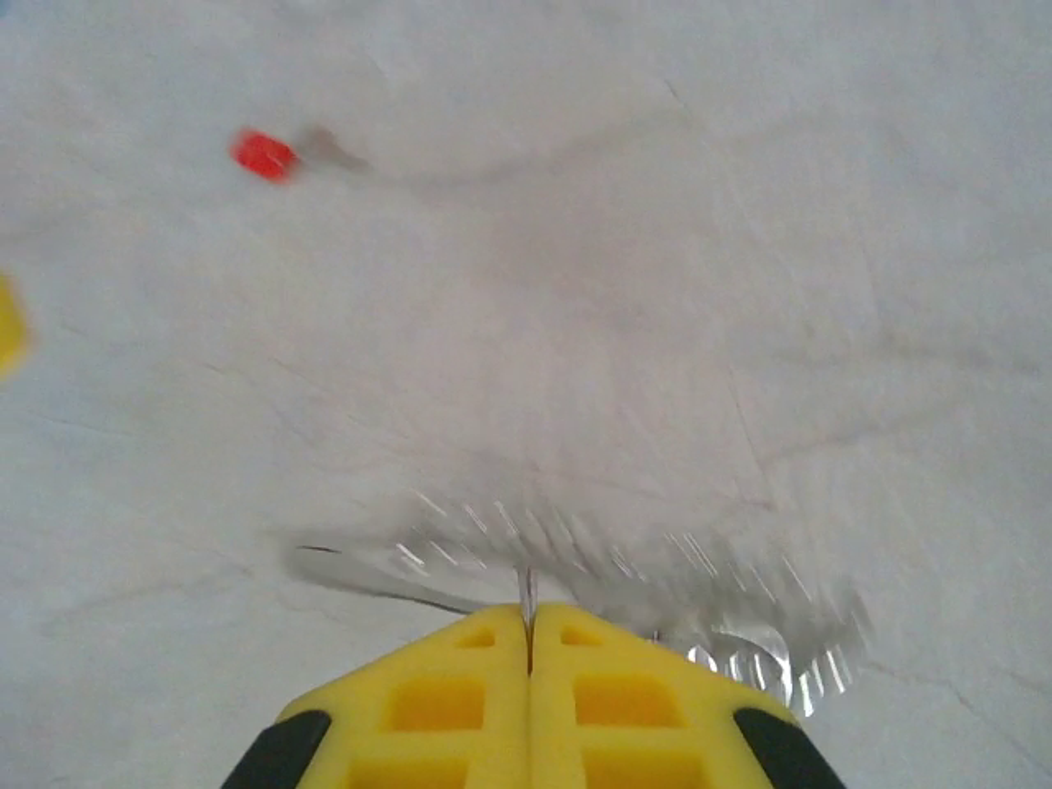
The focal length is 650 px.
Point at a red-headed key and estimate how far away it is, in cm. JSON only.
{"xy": [263, 152], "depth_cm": 36.4}
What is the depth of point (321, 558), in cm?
29.9
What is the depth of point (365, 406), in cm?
31.2
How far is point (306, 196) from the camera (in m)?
0.36
